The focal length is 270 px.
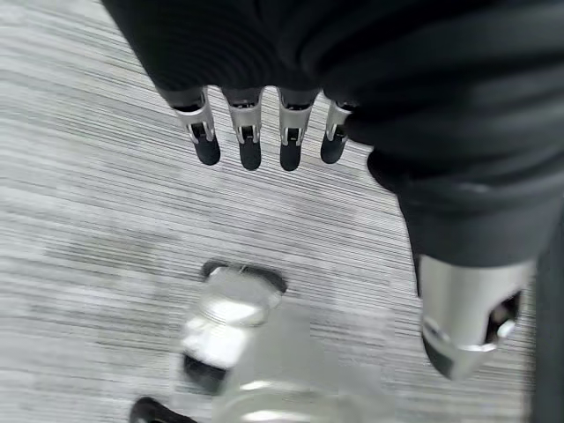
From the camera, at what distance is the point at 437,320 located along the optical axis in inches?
2.50

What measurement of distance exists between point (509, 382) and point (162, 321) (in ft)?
2.999

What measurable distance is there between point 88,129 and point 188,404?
0.593 meters

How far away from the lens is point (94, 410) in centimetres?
51.7

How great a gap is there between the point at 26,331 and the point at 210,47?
67.7cm

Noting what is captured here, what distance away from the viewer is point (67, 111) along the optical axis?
0.555 metres

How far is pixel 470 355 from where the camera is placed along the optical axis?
0.061 m

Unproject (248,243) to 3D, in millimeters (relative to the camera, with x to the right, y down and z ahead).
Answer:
(-89, 36, 613)

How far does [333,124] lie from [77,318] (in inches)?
24.37

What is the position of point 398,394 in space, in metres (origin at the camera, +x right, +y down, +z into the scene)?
(0.269, 0.405, 0.668)

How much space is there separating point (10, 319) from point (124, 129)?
1.366 ft

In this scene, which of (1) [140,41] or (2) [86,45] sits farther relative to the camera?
(2) [86,45]

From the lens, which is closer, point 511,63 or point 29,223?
point 511,63

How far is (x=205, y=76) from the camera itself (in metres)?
0.083

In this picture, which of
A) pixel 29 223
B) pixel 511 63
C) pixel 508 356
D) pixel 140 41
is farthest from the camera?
pixel 508 356

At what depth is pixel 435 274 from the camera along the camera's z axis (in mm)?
60

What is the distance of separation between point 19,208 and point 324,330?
66.6 cm

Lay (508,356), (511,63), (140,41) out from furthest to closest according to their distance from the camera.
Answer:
(508,356) > (140,41) > (511,63)

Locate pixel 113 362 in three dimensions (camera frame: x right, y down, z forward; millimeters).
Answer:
(-337, 261, 532)

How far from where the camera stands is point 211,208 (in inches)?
23.62

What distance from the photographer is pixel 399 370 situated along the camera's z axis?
2.216 feet

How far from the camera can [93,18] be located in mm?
584

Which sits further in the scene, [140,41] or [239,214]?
[239,214]
